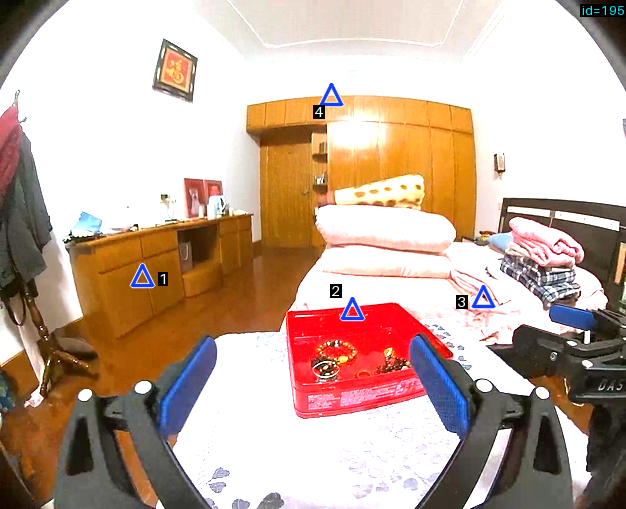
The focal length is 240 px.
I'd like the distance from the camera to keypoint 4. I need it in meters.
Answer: 2.9 metres
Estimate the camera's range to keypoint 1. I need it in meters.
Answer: 1.3 metres
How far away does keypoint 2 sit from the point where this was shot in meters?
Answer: 0.5 metres
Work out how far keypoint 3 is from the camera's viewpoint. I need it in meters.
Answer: 0.8 metres
